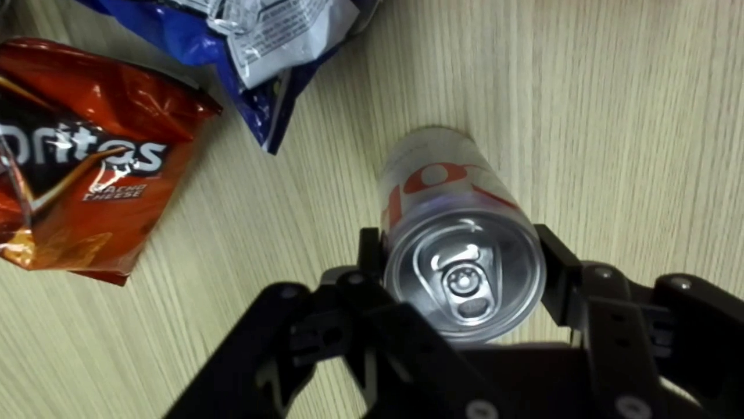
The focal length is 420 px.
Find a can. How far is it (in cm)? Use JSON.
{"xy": [461, 242], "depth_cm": 14.4}
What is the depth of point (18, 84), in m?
0.16
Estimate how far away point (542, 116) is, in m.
0.22
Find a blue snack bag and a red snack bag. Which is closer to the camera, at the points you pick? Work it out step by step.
Blue snack bag: at (267, 39), depth ≈ 15.0 cm
Red snack bag: at (102, 120), depth ≈ 17.9 cm
Compare the depths: 15.0 < 17.9
Closer to the camera: blue snack bag
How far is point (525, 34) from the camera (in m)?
0.21
